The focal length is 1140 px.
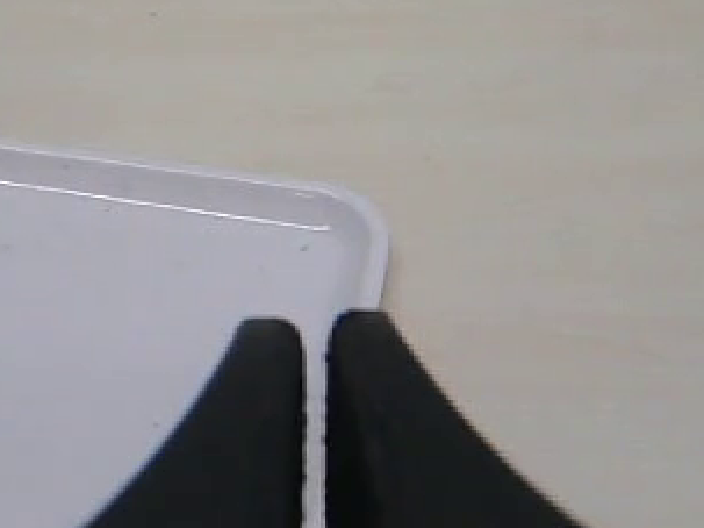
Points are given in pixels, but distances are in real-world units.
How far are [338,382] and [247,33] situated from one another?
0.45m

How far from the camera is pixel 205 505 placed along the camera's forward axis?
80 millimetres

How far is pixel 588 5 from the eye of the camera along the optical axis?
22.97 inches

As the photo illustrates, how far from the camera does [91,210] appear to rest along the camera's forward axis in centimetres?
43.0

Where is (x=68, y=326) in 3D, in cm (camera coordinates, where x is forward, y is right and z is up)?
(38.4, -9.5, -2.1)

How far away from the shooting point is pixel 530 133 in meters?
0.49

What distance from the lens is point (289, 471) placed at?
89 mm

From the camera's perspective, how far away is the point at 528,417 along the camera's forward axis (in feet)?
1.22

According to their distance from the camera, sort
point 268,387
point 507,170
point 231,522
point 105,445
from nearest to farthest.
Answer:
point 231,522
point 268,387
point 105,445
point 507,170

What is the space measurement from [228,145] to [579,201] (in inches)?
5.59

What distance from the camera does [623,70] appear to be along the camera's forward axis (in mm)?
535

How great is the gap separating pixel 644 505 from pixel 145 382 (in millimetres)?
154

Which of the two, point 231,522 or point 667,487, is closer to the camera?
point 231,522

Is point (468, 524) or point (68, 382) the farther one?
point (68, 382)

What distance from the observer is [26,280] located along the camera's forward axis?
1.310 ft

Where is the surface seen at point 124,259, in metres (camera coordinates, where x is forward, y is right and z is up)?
(0.410, -0.082, 0.001)

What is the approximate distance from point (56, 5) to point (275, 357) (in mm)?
484

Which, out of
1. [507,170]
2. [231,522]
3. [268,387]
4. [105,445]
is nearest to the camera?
[231,522]

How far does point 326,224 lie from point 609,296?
0.10 meters

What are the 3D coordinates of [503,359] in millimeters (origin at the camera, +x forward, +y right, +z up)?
(389, 49, -31)

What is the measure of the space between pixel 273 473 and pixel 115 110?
1.361 ft

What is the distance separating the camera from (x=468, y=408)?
37.1cm

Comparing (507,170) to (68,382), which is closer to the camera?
(68,382)
